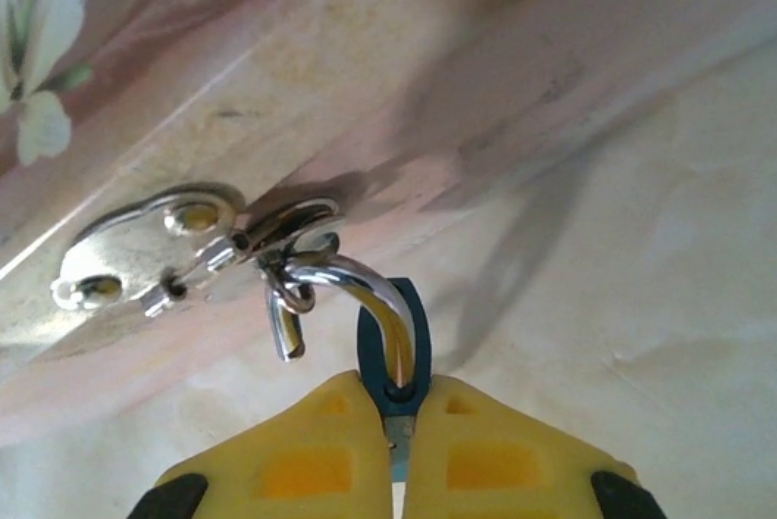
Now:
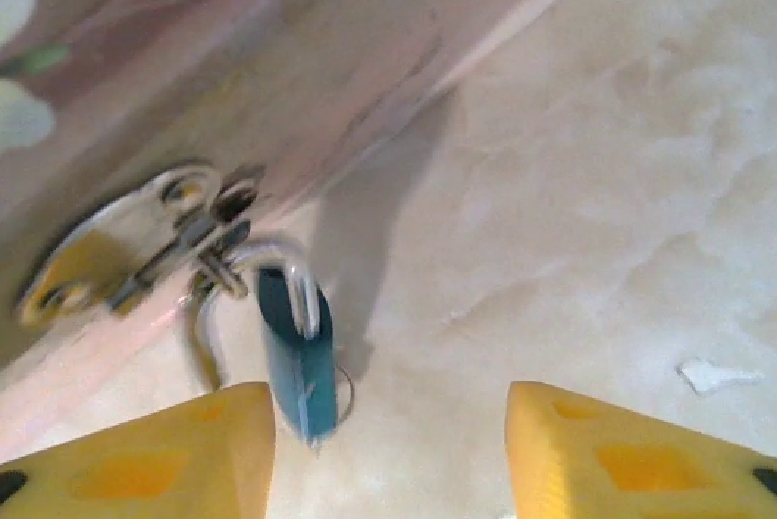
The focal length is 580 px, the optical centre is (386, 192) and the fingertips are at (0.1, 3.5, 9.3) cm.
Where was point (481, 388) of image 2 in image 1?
[637, 452]
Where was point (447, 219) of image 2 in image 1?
[629, 242]
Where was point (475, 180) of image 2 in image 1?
[675, 201]
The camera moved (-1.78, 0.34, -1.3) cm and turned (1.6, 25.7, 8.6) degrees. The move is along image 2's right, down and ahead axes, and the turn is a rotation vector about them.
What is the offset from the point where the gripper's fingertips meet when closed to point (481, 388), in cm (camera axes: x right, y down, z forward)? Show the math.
In image 1: (637, 452)
Lens distortion: small
Corrected for the turn = (637, 452) rotated by (-1.6, -25.7, -8.6) degrees = (398, 428)
Shift in x = 398 − 481 = -83 px
Pixels from centre = 398 − 386 = 12 px
Depth = (focal length × move right − pixels from centre × move ahead) / shift = (580 × (-1.78) − 12 × (-1.3)) / (-83) = (-1032.4 − (-15.6)) / (-83) = -1016.8 / (-83) = 12.3 cm
Right of the camera = (x − centre x) × depth / focal length = (481 − 386) × 12.3 / 580 = 2.0 cm
Down from the camera = (y − centre y) × depth / focal length = (388 − 192) × 12.3 / 580 = 4.2 cm
Offset = (right, down, depth) − fingertips = (2.0, 4.2, 12.3) − (0.1, 3.5, 9.3) = (1.9, 0.7, 3.0) cm
Between the fingers? no
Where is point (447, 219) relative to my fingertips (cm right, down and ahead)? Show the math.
In image 1: (629, 242)
Lens distortion: small
Corrected for the turn = (629, 242) rotated by (-1.6, -25.7, -8.6) degrees = (362, 239)
Shift in x = 362 − 447 = -85 px
Pixels from centre = 362 − 386 = -24 px
Depth = (focal length × move right − pixels from centre × move ahead) / shift = (580 × (-1.78) − (-24) × (-1.3)) / (-85) = (-1032.4 − 31.2) / (-85) = -1063.6 / (-85) = 12.5 cm
Right of the camera = (x − centre x) × depth / focal length = (447 − 386) × 12.5 / 580 = 1.3 cm
Down from the camera = (y − centre y) × depth / focal length = (219 − 192) × 12.5 / 580 = 0.6 cm
Offset = (right, down, depth) − fingertips = (1.3, 0.6, 12.5) − (0.1, 3.5, 9.3) = (1.2, -2.9, 3.2) cm
Between the fingers? no
